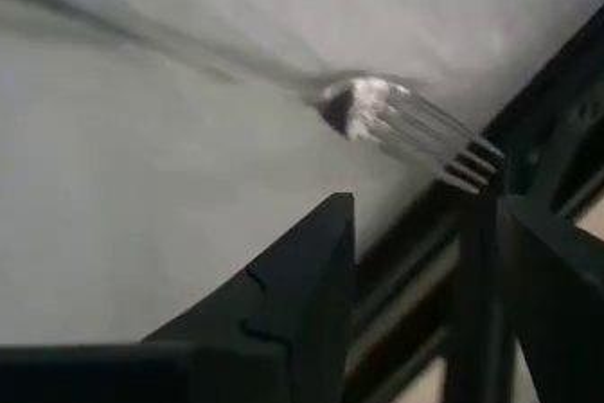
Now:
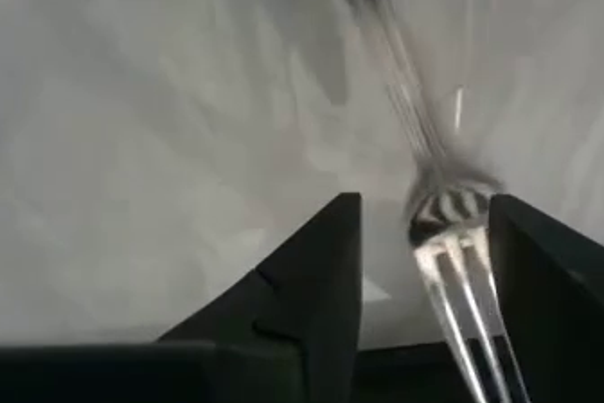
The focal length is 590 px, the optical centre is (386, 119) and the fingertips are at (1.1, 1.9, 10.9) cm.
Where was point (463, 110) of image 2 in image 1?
[286, 52]
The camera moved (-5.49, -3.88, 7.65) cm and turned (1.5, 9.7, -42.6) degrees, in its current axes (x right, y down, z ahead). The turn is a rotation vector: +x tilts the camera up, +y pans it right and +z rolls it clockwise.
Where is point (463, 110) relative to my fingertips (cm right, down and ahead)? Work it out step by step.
In image 1: (286, 52)
Lens distortion: small
Without the rotation = (286, 52) rotated by (-1.5, -9.7, 42.6) degrees = (259, -23)
Disparity in x = 259 - 463 = -204 px
Pixels from centre = 259 - 386 = -127 px
Depth = (focal length * move right - pixels from centre * move ahead) / disparity = (590 * (-5.49) - (-127) * 7.65) / (-204) = (-3239.1 - (-971.55)) / (-204) = -2267.55 / (-204) = 11.1 cm
Right of the camera = (x - centre x) * depth / focal length = (463 - 386) * 11.1 / 590 = 1.4 cm
Down from the camera = (y - centre y) * depth / focal length = (110 - 119) * 11.1 / 590 = -0.2 cm
Offset = (right, down, depth) - fingertips = (1.4, -0.2, 11.1) - (1.1, 1.9, 10.9) = (0.3, -2.1, 0.2) cm
Between the fingers? no
